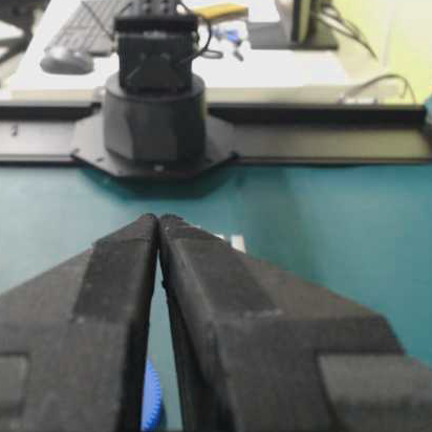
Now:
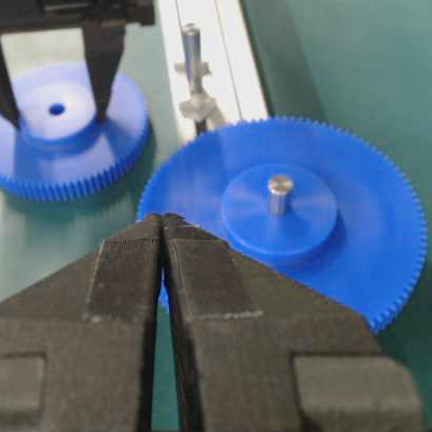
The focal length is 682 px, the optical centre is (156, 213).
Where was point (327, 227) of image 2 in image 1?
out of view
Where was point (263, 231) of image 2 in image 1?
out of view
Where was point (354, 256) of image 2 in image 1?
out of view
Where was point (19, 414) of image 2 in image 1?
on the gripper
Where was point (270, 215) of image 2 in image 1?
out of view
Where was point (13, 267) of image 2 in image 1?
out of view
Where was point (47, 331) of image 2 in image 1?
on the gripper
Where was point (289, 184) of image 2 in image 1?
out of view
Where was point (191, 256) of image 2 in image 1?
on the gripper
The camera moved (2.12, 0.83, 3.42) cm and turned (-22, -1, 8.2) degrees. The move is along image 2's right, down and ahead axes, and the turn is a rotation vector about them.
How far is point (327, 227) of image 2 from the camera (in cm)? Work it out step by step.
In image 1: out of view, so can't triangulate
Depth ≈ 35.1 cm
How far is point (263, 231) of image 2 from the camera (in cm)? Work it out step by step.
In image 1: out of view, so can't triangulate
Depth ≈ 35.3 cm
